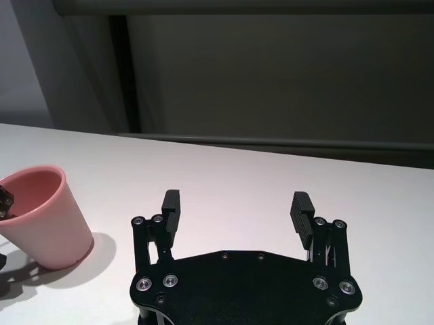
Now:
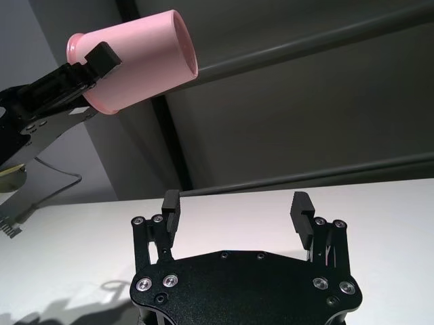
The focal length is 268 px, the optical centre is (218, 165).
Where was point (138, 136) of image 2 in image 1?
[88, 58]
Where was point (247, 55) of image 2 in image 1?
out of view
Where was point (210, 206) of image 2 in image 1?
[167, 153]
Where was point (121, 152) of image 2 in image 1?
[64, 72]
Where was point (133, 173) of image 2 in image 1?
[76, 101]
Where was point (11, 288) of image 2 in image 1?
out of view
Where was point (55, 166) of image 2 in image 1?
out of view
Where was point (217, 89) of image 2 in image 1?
[189, 27]
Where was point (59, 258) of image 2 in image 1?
out of view
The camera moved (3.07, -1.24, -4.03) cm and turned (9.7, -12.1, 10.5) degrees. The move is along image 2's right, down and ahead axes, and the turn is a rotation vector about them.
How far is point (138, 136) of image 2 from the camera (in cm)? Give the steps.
Match in image 1: (88, 58)
Lens distortion: small
Without the rotation = (88, 58) rotated by (-9.7, 12.1, -10.5) degrees = (145, 131)
Parallax in x = 145 - 138 = 7 px, too small to triangulate
Depth ≈ 86.7 cm
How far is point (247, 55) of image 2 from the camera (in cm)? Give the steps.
Match in image 1: out of view, so can't triangulate
Depth ≈ 65.6 cm
